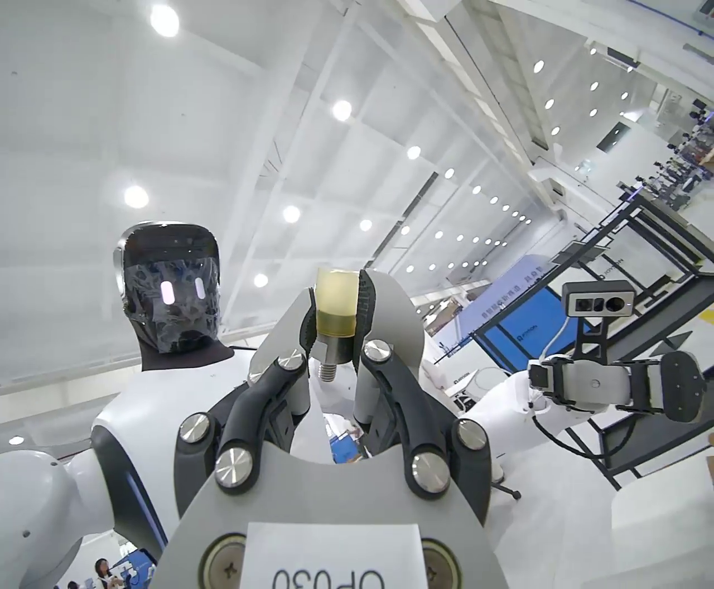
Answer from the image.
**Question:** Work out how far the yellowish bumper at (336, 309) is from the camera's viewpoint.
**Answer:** Roughly 12 cm

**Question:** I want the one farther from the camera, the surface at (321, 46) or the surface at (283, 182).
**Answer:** The surface at (283, 182)

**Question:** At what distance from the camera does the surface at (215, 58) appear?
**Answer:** Roughly 226 cm

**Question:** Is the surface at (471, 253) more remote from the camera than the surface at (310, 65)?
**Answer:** Yes

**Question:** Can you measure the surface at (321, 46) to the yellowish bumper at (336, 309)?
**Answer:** Roughly 347 cm

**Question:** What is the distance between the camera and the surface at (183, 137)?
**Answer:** Roughly 257 cm

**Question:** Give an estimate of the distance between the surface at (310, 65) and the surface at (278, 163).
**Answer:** Roughly 104 cm

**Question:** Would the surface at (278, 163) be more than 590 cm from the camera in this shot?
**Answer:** No

